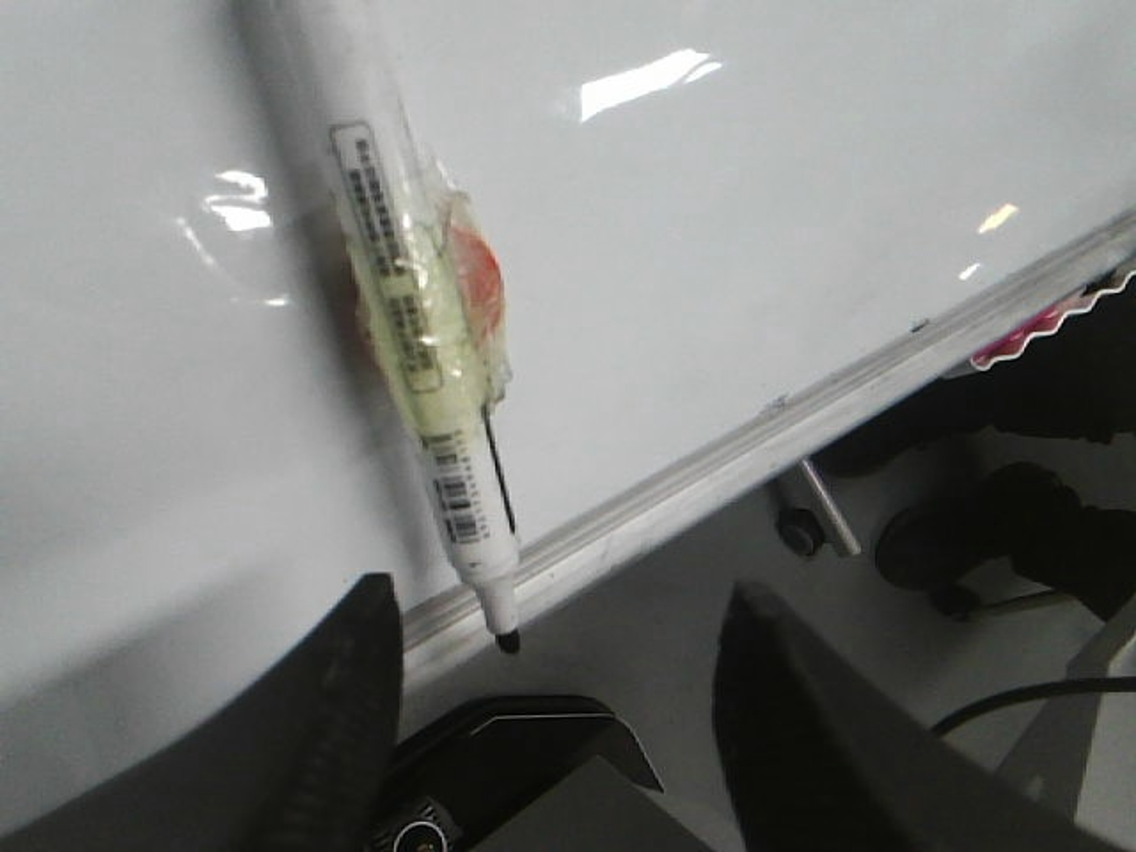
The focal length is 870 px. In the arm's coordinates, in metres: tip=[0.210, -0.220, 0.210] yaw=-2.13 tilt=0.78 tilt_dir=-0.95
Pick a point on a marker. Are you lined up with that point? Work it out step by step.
Marker: at (400, 302)
Going straight down, the gripper lands at: (418, 662)
Error right in the picture ~ -0.021 m
Error up in the picture ~ 0.056 m
Picture right, in the arm's axes = (cos(yaw), sin(yaw)) = (cos(-2.13), sin(-2.13)) = (-0.531, -0.848)
Picture up, in the arm's axes = (-sin(yaw), cos(yaw)) = (0.848, -0.531)
Move = error right * picture right + error up * picture up = -0.021 * (-0.531, -0.848) + 0.056 * (0.848, -0.531) = (0.059, -0.012) m
Target = tip + move = (0.210, -0.220) + (0.059, -0.012) = (0.269, -0.232) m
Length of the move = sqrt(0.059**2 + (-0.012)**2) = 0.060 m
Lined up (within 0.02 m)? 0.060 >= 0.02, so no
